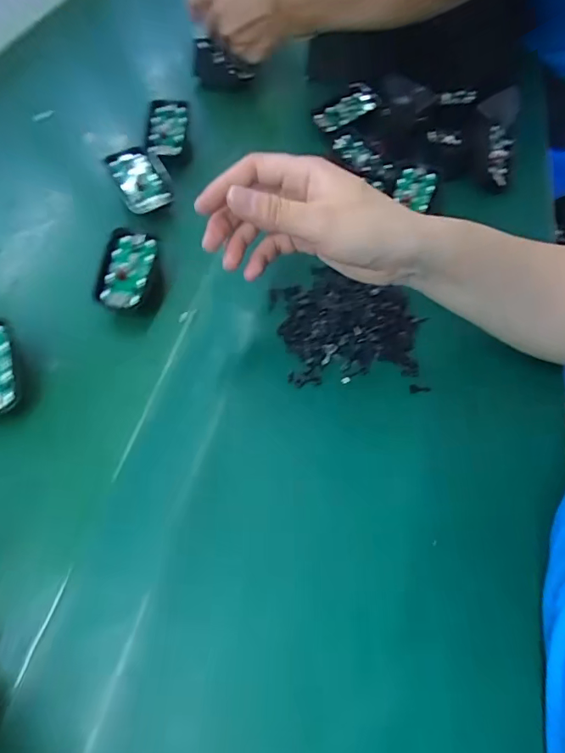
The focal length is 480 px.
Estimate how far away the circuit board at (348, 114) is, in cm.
51.1
